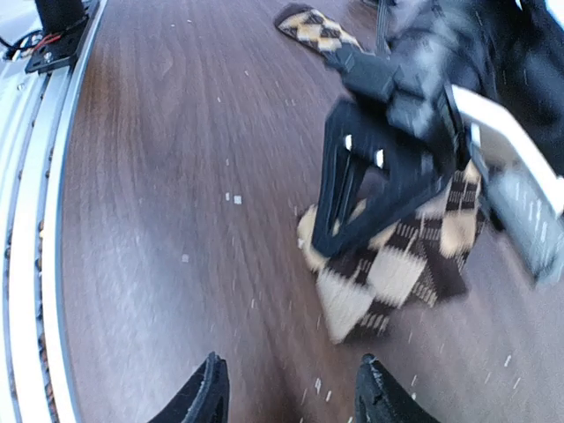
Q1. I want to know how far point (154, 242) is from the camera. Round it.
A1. Roughly 7 inches

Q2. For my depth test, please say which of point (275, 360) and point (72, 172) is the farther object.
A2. Point (72, 172)

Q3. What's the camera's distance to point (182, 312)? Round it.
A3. Roughly 6 inches

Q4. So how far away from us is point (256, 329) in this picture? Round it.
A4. Roughly 6 inches

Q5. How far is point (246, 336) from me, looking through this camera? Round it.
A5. Roughly 6 inches

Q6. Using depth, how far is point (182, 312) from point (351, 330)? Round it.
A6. Roughly 4 inches

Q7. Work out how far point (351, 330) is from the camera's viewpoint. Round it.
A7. Roughly 6 inches

